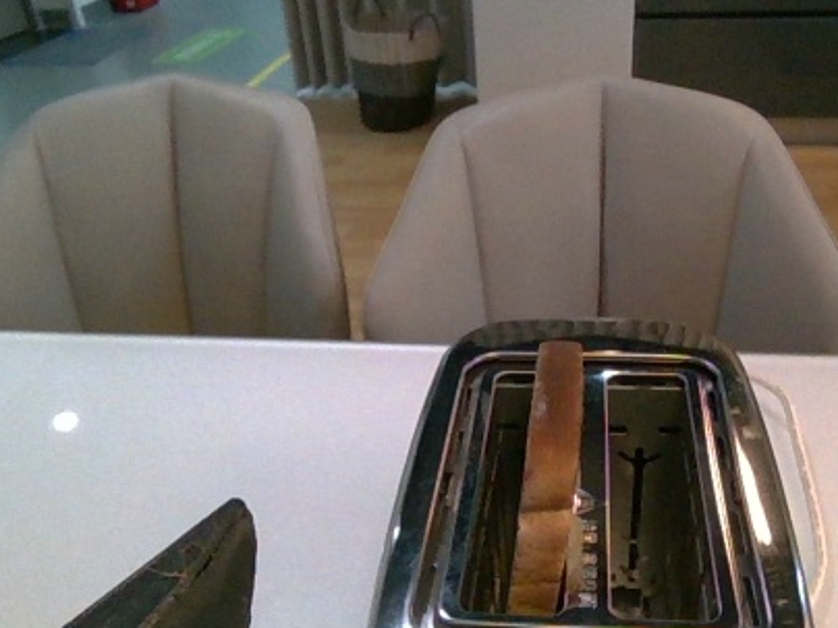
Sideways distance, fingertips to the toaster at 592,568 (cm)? 1.6 cm to the right, more or less.
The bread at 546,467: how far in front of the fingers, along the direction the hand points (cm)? Still 15.1 cm.
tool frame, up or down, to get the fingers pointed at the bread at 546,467 It's down.
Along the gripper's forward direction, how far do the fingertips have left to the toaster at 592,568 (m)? Close to 0.139 m.
